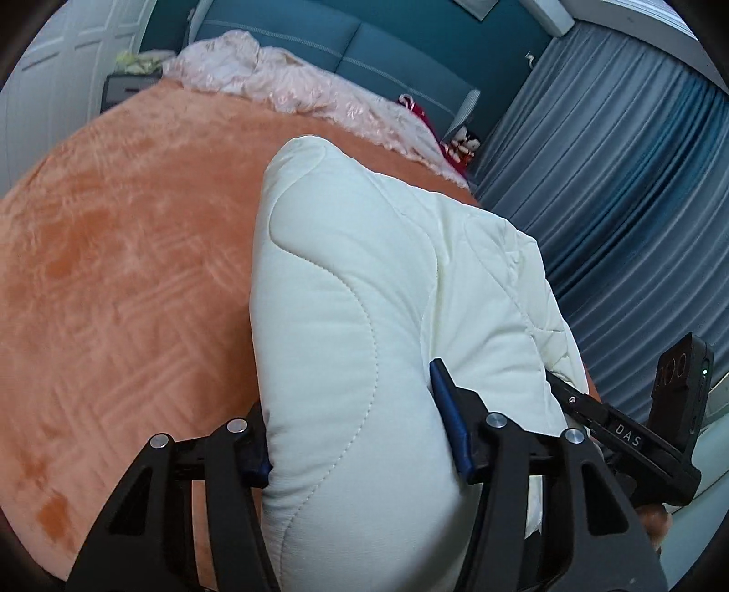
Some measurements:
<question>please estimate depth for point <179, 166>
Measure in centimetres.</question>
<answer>45.4cm</answer>
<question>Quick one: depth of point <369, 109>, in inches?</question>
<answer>46.9in</answer>
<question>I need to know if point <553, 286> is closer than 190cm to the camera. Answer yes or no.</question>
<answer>yes</answer>
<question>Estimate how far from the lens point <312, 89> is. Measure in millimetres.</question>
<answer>1022mm</answer>
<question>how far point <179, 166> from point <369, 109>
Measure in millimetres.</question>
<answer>1078mm</answer>
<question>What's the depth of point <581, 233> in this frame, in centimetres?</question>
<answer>124.2cm</answer>
